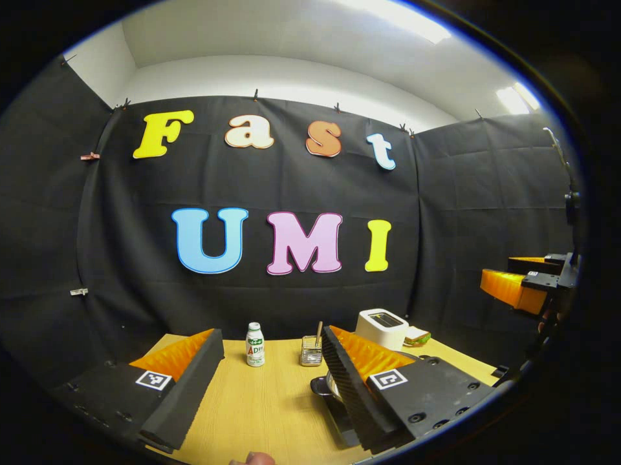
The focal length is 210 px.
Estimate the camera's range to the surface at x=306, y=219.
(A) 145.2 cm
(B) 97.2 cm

B

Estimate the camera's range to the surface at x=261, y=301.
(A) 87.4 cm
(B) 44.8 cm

A

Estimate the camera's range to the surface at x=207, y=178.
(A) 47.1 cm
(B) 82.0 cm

B

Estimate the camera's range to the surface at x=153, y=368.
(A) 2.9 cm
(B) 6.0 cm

B

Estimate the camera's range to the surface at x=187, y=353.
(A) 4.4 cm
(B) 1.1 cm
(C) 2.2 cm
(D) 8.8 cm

D

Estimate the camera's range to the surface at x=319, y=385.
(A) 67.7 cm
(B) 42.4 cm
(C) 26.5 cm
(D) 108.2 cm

B

